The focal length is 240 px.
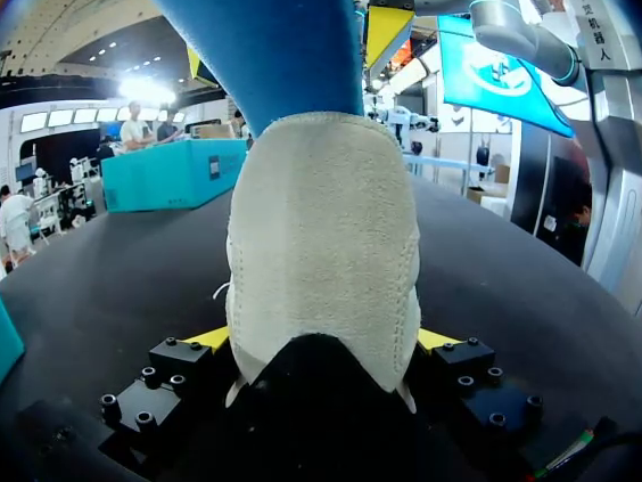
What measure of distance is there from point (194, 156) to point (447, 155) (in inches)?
185.24

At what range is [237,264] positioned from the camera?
7.2cm

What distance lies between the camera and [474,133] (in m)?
3.040

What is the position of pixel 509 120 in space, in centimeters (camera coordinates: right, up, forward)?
(251.9, 160.4, 217.5)

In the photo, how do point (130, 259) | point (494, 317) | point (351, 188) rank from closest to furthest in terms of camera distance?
point (351, 188), point (494, 317), point (130, 259)

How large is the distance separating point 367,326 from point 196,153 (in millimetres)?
481

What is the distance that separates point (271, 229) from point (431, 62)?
18.509ft

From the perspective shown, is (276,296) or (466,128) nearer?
(276,296)

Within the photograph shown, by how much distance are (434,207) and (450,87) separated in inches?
45.53

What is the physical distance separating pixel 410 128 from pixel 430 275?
3.325 m

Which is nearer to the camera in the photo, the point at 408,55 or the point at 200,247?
the point at 200,247

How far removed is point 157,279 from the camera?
19.9cm

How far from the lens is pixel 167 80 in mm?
4269

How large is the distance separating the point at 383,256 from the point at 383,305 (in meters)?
0.014

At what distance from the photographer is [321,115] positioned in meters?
0.065

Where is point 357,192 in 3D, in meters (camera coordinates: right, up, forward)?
(0.010, 0.013, 0.065)

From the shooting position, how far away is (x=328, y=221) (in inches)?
2.55

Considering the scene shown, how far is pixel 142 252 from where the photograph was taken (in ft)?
0.825

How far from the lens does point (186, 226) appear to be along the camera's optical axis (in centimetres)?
34.3

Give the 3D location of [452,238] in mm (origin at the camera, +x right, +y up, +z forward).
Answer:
(184, 3, 303)

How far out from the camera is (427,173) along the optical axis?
466.8cm

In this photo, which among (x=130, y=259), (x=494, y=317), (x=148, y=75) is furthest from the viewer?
(x=148, y=75)
